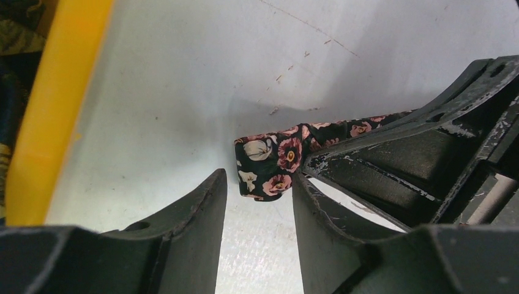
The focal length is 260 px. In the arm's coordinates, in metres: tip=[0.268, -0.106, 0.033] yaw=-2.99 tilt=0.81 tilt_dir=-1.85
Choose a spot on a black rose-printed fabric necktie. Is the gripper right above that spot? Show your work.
Black rose-printed fabric necktie: at (273, 153)
Going straight down, the gripper lands at: (254, 176)
Error right in the image ≈ 0.012 m
Error up in the image ≈ 0.012 m
Image right, in the arm's axes = (cos(yaw), sin(yaw)) = (cos(-2.99), sin(-2.99)) = (-0.989, -0.151)
Image up, in the arm's axes = (-sin(yaw), cos(yaw)) = (0.151, -0.989)
Move = error right · image right + error up · image up = 0.012 · (-0.989, -0.151) + 0.012 · (0.151, -0.989) = (-0.010, -0.014) m
Target = tip + move = (0.268, -0.106) + (-0.010, -0.014) = (0.258, -0.120) m
Distance to move = √((-0.010)² + (-0.014)²) = 0.017 m
Lined up (within 0.02 m)? 0.017 < 0.02, so yes
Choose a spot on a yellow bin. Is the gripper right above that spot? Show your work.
Yellow bin: at (78, 18)
Going straight down, the gripper lands at: (254, 176)
Error right in the image ≈ -0.072 m
Error up in the image ≈ 0.066 m
Image right, in the arm's axes = (cos(yaw), sin(yaw)) = (cos(-2.99), sin(-2.99)) = (-0.989, -0.151)
Image up, in the arm's axes = (-sin(yaw), cos(yaw)) = (0.151, -0.989)
Move = error right · image right + error up · image up = -0.072 · (-0.989, -0.151) + 0.066 · (0.151, -0.989) = (0.081, -0.054) m
Target = tip + move = (0.268, -0.106) + (0.081, -0.054) = (0.349, -0.160) m
Distance to move = √(0.081² + (-0.054)²) = 0.097 m
Lined up (within 0.02 m)? 0.097 ≥ 0.02, so no
